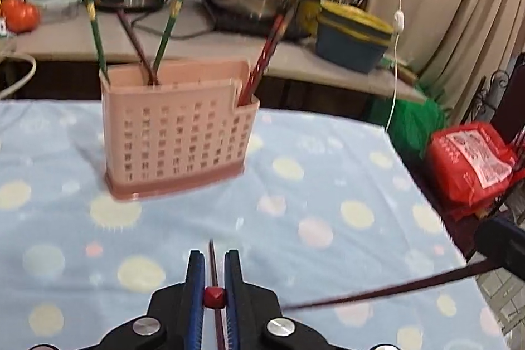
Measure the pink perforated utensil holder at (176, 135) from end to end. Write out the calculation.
Actual size ≈ 16.4 cm
Opposite edges: (178, 58), (186, 189)
Apparent size = √((186 − 178)² + (189 − 58)²) = 131 px
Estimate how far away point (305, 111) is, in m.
0.976
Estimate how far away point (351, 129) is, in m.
0.644
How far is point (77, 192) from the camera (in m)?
0.403
